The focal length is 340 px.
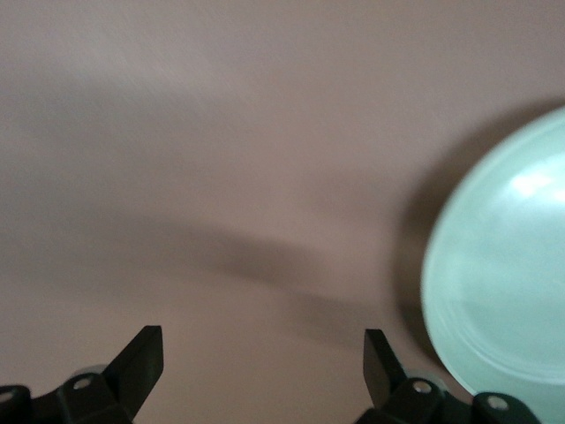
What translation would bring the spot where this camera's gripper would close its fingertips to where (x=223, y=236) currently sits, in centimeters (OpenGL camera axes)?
(-3.0, 4.9, -6.0)

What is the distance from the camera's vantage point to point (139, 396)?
0.128 metres

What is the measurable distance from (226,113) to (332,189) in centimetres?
7.9

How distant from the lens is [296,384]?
0.246 metres

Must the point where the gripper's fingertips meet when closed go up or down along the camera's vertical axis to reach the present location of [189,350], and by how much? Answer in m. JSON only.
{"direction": "down", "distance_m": 0.035}

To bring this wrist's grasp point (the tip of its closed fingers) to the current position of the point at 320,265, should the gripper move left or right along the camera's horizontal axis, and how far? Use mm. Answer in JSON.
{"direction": "right", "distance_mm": 33}

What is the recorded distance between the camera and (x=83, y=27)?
0.656ft

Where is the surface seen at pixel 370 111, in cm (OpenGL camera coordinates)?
(5.0, 6.1, -20.0)

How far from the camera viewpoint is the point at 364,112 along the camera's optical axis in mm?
200

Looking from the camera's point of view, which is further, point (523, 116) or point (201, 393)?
point (201, 393)

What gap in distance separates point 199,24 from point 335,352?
227 mm

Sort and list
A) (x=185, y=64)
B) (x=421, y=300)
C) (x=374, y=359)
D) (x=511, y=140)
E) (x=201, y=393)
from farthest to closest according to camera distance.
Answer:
(x=201, y=393) > (x=421, y=300) > (x=185, y=64) > (x=511, y=140) > (x=374, y=359)

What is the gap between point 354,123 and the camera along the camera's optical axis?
202 millimetres

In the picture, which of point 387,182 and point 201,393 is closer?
point 387,182

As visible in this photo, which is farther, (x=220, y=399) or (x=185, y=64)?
(x=220, y=399)

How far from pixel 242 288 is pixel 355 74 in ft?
0.498

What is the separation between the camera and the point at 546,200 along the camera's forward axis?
19.7 centimetres

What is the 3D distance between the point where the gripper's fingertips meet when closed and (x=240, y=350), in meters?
0.088

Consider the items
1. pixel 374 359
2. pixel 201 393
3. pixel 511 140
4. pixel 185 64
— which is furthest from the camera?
pixel 201 393

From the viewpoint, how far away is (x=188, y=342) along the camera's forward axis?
0.244 meters

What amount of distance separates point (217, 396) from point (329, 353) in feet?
0.299

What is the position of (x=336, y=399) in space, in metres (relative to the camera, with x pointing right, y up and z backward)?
(0.037, -0.134, -0.247)

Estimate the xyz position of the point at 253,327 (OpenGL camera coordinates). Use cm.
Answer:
(-2.2, -7.8, -23.8)

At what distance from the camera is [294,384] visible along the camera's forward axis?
247 millimetres

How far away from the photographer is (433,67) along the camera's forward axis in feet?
0.630

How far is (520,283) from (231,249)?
0.597 feet

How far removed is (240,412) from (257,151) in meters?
0.193
